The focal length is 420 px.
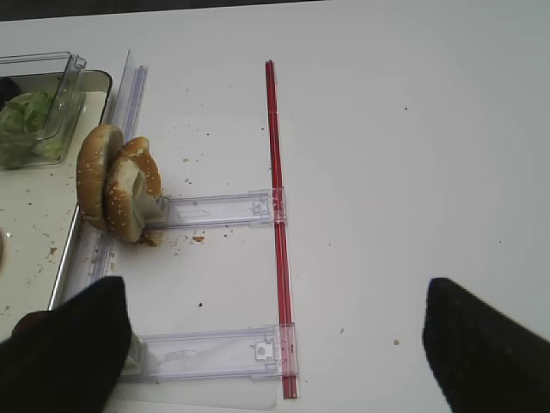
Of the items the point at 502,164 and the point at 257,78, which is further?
the point at 257,78

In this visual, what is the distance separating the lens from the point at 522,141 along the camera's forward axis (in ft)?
1.402

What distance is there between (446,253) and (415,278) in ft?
0.123

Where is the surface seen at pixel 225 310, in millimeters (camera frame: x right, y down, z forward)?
(-42, 93, 337)

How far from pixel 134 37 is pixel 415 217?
43.3 centimetres

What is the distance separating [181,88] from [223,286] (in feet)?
0.856

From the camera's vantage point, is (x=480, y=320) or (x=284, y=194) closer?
(x=480, y=320)

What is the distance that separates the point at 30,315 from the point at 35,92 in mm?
273

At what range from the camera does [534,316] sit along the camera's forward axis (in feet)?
1.060

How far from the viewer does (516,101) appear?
18.24 inches

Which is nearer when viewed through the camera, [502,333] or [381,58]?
[502,333]

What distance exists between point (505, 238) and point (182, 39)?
1.468ft

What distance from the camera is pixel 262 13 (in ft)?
1.927

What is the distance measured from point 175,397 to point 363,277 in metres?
0.168

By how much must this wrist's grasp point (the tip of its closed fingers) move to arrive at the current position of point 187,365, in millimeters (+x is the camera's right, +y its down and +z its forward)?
(-66, 94, 194)

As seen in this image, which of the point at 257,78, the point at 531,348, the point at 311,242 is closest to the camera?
the point at 531,348

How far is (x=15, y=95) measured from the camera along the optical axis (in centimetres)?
47.2

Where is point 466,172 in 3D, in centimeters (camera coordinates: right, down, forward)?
(18.2, -2.0, 40.7)

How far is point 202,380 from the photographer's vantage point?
30.6 cm

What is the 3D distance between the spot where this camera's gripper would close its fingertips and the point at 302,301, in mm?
226

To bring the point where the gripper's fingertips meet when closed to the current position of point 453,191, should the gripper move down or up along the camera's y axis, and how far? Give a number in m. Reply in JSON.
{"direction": "up", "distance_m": 0.035}

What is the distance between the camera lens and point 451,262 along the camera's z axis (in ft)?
1.156

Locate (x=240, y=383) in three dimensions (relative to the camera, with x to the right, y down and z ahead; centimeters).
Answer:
(-2.7, 13.6, 30.4)

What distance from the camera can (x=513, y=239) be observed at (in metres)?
0.362

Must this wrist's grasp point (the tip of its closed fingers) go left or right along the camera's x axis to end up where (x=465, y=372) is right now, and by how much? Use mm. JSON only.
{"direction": "right", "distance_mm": 42}

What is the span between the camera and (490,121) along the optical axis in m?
0.446

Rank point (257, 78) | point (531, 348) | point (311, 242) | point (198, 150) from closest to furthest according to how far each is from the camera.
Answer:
point (531, 348), point (311, 242), point (198, 150), point (257, 78)
